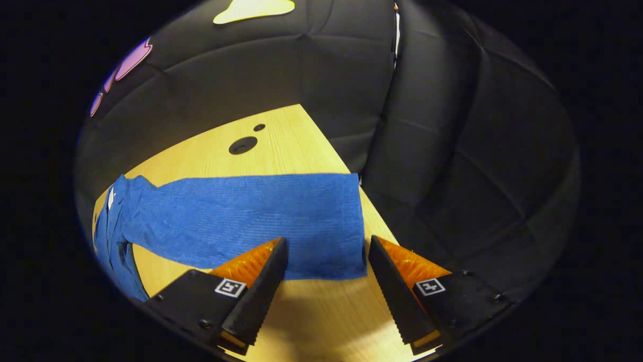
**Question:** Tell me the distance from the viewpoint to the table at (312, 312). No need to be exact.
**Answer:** Around 10 cm.

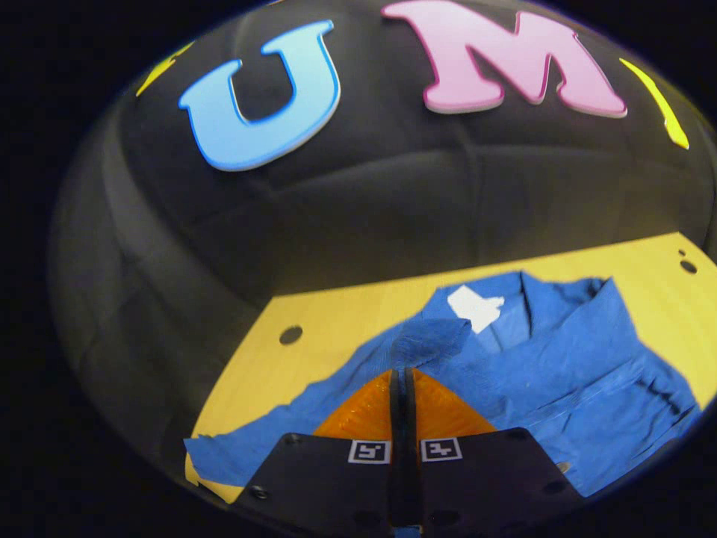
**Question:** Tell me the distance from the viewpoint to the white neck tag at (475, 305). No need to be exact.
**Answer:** Around 34 cm.

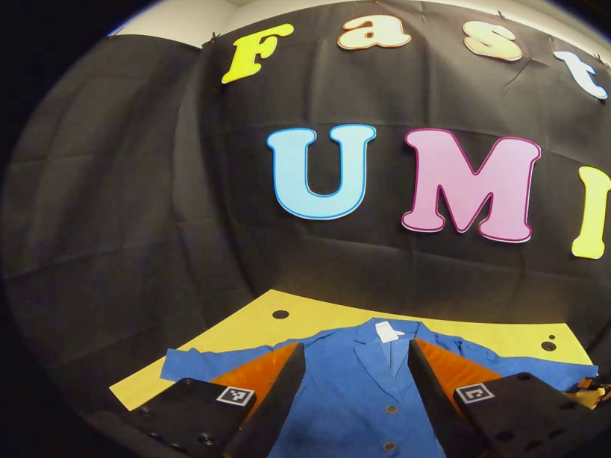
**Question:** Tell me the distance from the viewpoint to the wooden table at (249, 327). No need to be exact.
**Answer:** Around 68 cm.

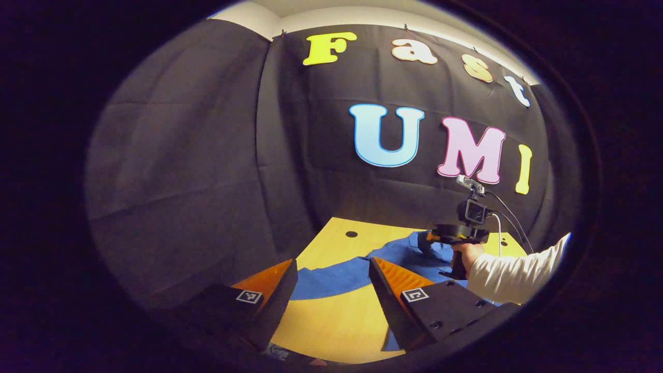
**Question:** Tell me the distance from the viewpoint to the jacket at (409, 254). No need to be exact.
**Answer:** Around 56 cm.

